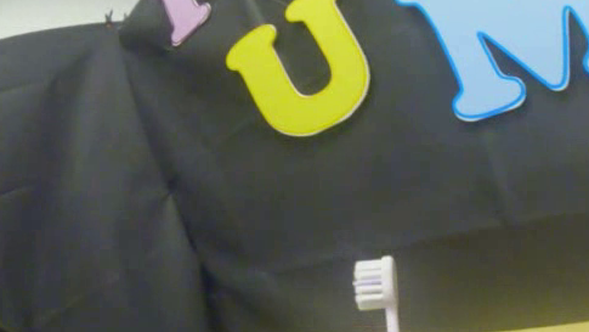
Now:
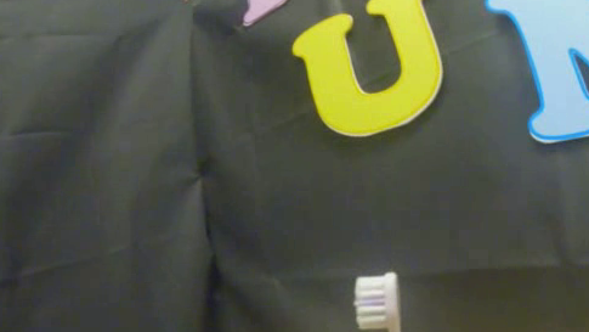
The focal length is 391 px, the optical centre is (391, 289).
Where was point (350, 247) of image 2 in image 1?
[322, 235]
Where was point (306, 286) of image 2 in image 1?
[292, 274]
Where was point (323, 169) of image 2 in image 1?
[282, 169]
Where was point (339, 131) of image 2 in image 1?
[288, 134]
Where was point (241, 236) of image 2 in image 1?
[221, 240]
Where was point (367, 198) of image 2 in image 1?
[326, 191]
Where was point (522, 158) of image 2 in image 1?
[453, 137]
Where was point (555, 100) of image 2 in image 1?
[472, 82]
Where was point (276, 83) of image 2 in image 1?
[218, 96]
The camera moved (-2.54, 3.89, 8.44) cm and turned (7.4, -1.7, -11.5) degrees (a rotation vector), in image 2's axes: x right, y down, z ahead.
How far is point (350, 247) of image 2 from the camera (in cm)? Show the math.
Same point in image 1: (322, 235)
Lens distortion: too large to triangulate
Estimated depth ≈ 68.3 cm
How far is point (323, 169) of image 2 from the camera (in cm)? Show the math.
Same point in image 1: (282, 169)
Lens distortion: too large to triangulate
Estimated depth ≈ 67.5 cm
